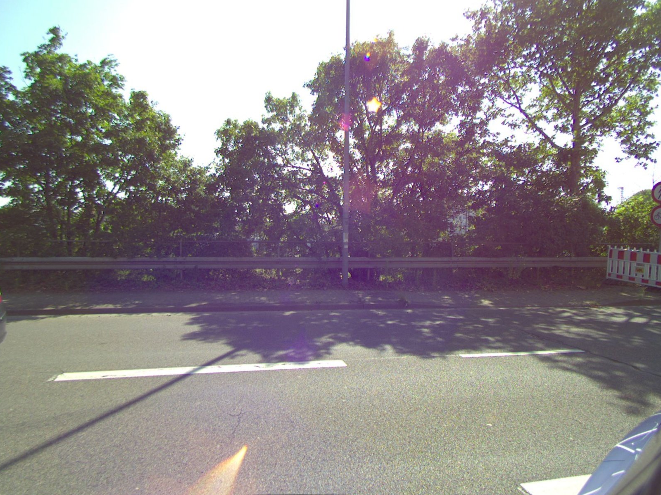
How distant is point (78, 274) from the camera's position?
34.2 ft

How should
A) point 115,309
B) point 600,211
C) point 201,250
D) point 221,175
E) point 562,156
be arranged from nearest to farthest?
1. point 115,309
2. point 201,250
3. point 221,175
4. point 600,211
5. point 562,156

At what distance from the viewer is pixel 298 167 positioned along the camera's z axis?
44.5ft

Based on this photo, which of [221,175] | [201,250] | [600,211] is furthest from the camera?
[600,211]

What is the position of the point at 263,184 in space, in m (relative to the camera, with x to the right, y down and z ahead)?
(-2.06, -1.85, 12.38)

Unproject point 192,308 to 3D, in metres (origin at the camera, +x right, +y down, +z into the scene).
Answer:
(-2.88, 1.23, 8.39)

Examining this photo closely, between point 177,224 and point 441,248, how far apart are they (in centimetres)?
862

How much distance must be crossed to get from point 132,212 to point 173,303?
432 cm

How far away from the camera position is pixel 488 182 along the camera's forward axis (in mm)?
15085

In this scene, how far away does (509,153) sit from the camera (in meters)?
14.9

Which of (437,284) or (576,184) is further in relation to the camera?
(576,184)

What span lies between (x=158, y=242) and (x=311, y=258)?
13.8ft

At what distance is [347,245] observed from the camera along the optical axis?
526 inches

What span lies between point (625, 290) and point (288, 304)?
9.42m

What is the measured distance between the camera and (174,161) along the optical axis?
11.3 meters

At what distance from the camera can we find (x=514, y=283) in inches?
495

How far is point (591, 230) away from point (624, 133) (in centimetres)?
536

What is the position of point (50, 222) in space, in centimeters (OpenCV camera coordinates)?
(-815, -71, 1136)

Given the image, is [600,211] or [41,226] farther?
[600,211]

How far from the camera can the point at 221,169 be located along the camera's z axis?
12098 millimetres

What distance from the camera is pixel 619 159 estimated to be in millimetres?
16227

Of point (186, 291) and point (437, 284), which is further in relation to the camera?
point (437, 284)

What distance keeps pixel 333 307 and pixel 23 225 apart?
8.56 metres
